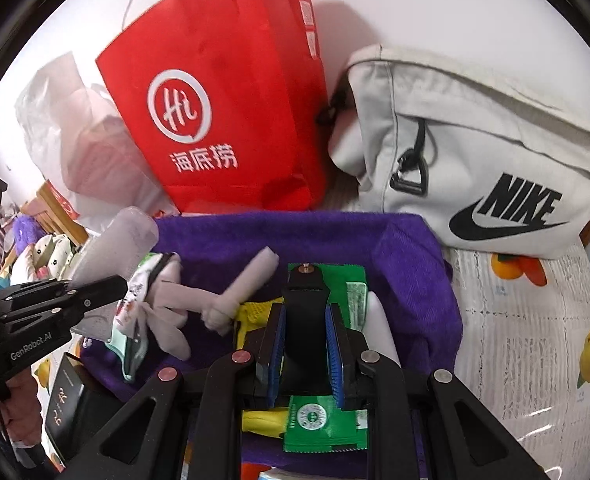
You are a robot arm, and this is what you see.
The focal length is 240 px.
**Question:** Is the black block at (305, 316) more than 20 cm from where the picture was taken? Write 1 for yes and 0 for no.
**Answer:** 0

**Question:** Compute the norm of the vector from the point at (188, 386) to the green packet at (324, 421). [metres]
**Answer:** Just about 0.084 m.

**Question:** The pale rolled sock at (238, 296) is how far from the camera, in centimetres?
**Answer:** It's about 18.8 cm away.

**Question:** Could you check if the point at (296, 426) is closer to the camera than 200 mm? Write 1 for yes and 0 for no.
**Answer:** 1

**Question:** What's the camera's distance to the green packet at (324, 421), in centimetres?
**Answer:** I'd say 10.5 cm.

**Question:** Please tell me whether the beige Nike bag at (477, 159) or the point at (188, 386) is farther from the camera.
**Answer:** The beige Nike bag at (477, 159), it's more distant.

